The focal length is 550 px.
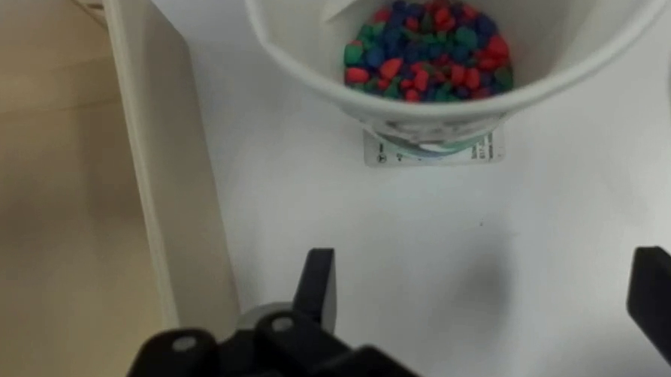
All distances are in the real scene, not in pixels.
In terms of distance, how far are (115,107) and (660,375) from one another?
0.724ft

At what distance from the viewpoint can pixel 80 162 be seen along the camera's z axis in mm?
210

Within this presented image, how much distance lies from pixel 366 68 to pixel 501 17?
53 millimetres

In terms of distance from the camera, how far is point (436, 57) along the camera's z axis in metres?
0.20

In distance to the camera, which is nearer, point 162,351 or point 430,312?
point 162,351

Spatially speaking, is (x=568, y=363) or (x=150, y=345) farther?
(x=568, y=363)

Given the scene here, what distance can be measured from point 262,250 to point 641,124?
0.15 m

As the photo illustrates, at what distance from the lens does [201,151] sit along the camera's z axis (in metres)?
0.20

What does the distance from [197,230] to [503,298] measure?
0.11 metres

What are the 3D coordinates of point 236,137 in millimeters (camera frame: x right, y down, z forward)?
(-36, -19, 208)

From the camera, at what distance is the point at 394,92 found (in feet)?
0.66

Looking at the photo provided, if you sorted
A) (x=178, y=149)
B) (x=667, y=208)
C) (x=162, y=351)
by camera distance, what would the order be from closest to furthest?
(x=162, y=351), (x=178, y=149), (x=667, y=208)

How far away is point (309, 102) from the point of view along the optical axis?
0.680 feet

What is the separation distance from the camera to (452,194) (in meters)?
0.20

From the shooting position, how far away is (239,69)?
0.21 metres

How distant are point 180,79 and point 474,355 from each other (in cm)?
14.1

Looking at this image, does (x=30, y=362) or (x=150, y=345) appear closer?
(x=150, y=345)

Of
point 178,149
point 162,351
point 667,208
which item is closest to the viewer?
point 162,351

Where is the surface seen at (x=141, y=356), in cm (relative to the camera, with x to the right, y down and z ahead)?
(-3.5, 3.0, 10.3)

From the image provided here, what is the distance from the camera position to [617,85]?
0.20 m

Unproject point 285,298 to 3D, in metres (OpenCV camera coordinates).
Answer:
(-0.018, 0.040, 0.200)

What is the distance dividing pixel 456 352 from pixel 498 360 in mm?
15

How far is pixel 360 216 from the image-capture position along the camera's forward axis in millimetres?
201
